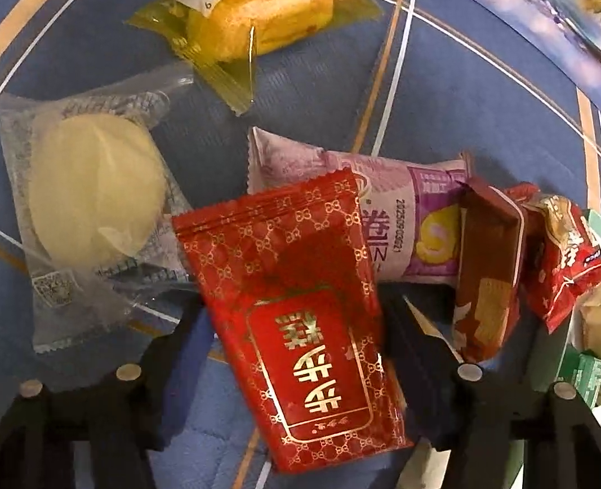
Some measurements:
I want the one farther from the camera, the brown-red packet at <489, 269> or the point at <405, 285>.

point at <405, 285>

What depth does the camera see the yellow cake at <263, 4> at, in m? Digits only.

0.118

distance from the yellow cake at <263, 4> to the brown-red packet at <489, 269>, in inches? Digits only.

5.6

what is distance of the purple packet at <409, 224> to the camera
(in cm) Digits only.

12.2

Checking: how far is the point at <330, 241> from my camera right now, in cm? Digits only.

10.5

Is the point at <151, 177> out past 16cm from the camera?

No

